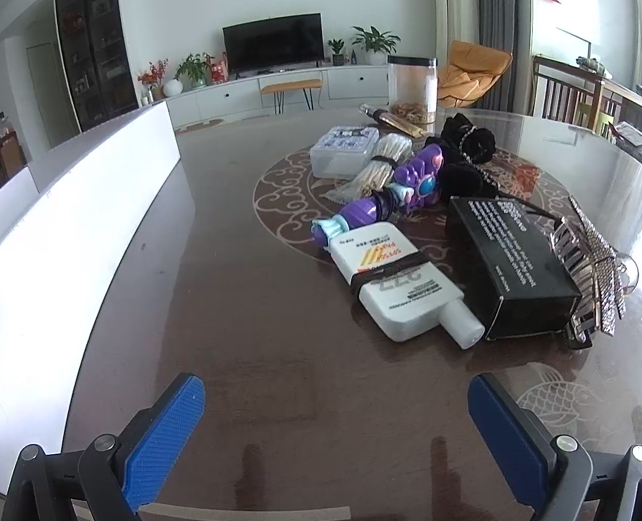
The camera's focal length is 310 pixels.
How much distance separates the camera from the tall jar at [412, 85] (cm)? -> about 45 cm
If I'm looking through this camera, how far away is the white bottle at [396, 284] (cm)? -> about 17 cm
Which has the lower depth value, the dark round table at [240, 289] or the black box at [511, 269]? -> the black box
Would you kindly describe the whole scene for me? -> A gripper with two blue-padded fingers faces a glossy brown table holding a cluster of small items, including a white bottle, a black box and a purple toy-like object. Behind the table is a bright living area with a television on a white cabinet, some potted plants and a tan leather chair.
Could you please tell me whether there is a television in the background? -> Yes, there is.
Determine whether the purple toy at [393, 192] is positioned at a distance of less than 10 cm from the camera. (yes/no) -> no
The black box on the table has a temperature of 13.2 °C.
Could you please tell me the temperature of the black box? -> The black box has a temperature of 13.2 °C.
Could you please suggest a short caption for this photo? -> Assorted items on a glossy table
